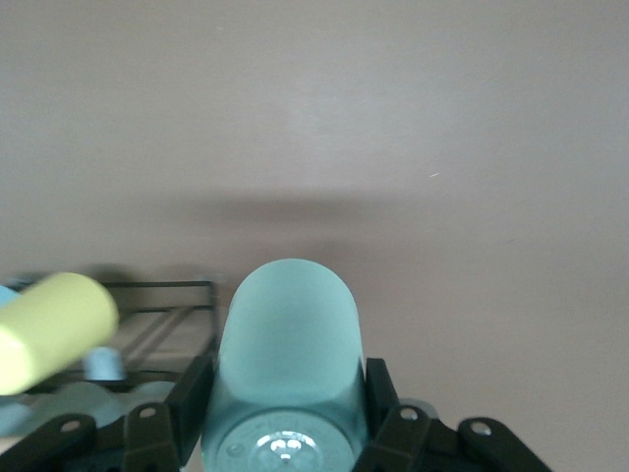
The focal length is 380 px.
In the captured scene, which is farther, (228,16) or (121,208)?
(121,208)

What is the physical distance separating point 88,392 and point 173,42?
34.4cm

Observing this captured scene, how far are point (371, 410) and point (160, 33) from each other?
386mm

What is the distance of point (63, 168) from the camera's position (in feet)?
1.28

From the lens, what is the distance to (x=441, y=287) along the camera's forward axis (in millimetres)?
416

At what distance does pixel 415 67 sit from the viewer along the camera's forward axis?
1.213 ft

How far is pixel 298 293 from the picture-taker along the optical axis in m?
0.18

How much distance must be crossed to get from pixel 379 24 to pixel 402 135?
107 mm

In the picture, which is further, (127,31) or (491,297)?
(491,297)

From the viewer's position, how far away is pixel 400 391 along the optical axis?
0.44 meters

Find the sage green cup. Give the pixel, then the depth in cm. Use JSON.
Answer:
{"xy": [288, 363], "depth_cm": 13.9}

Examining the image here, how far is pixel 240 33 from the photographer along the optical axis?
36.4cm

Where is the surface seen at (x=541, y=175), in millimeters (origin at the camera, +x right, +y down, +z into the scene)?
(232, -64, 391)

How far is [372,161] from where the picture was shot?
388 mm

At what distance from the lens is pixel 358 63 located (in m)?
0.37

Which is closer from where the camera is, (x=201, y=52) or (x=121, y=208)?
(x=201, y=52)

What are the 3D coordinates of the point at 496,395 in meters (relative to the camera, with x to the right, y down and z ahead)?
(0.211, 0.186, 0.443)

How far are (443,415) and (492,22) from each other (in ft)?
1.40
